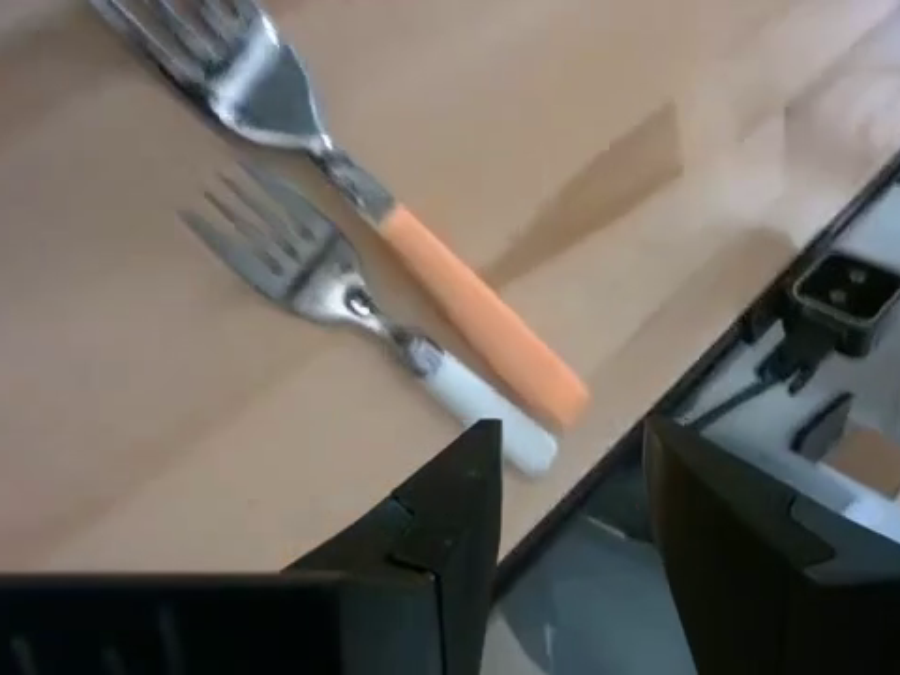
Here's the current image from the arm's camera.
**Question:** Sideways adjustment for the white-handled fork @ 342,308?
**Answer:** Left: 6.1 cm.

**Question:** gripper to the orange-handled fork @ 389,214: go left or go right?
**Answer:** Left.

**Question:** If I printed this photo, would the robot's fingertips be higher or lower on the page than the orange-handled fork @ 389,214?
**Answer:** Lower.

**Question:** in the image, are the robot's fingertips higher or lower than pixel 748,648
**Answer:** Higher.

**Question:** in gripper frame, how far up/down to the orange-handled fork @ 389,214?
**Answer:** Up: 3.1 cm.

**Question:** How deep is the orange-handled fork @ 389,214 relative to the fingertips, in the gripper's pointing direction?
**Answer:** 7.2 cm.

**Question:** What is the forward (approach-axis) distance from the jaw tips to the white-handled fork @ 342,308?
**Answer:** 6.5 cm.

